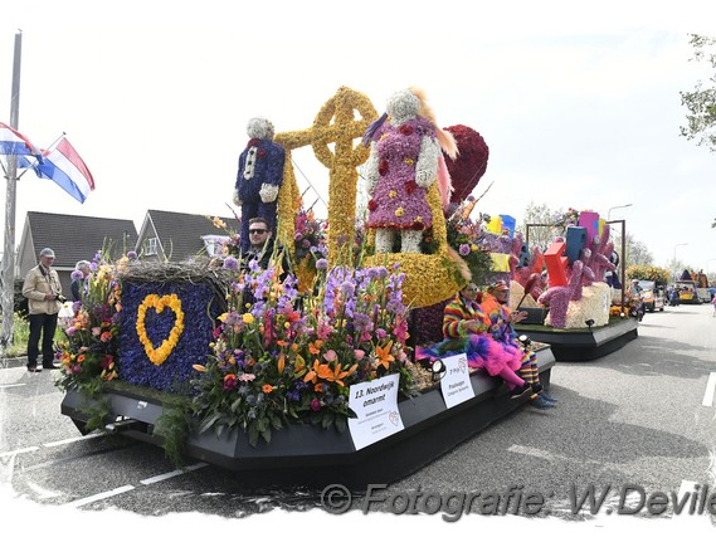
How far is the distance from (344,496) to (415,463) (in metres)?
0.67

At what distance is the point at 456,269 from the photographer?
4.64 meters

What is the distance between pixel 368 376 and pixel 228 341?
0.77m

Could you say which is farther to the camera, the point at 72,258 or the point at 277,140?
the point at 72,258

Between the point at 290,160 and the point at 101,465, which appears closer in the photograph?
the point at 101,465

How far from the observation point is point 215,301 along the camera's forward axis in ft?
9.56

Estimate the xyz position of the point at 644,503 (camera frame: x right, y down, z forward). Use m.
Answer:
(1.46, 1.20, 2.76)

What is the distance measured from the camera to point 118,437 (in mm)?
3469

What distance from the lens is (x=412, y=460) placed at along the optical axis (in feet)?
10.5

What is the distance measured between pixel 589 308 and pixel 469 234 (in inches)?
195

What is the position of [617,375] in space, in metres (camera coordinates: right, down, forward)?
(3.33, 1.37, 6.94)

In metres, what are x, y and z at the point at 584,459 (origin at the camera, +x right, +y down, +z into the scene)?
(1.52, 1.28, 3.61)

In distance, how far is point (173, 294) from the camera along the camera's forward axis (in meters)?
3.12

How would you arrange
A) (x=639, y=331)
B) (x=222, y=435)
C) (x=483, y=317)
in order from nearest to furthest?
(x=222, y=435), (x=483, y=317), (x=639, y=331)

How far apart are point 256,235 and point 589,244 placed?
7081mm

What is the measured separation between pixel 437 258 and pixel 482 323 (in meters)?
0.67

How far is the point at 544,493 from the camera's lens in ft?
9.72

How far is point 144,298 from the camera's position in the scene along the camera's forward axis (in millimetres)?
3330

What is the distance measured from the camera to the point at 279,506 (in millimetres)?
2609

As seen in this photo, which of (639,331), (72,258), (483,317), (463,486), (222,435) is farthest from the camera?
(72,258)

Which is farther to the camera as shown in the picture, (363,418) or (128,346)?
(128,346)

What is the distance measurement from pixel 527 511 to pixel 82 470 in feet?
8.13

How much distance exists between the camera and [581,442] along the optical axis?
401 cm
